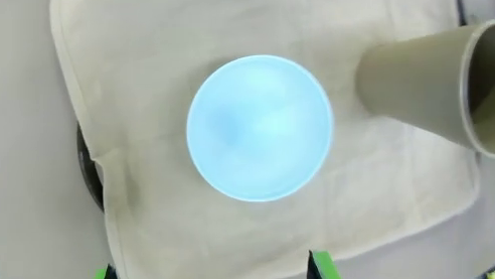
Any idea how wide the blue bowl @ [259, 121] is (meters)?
0.117 meters
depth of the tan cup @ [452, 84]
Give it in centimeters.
17.1 centimeters
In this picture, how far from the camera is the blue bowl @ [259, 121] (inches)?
12.1 inches
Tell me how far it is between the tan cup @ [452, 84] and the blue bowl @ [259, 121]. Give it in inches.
6.5 inches
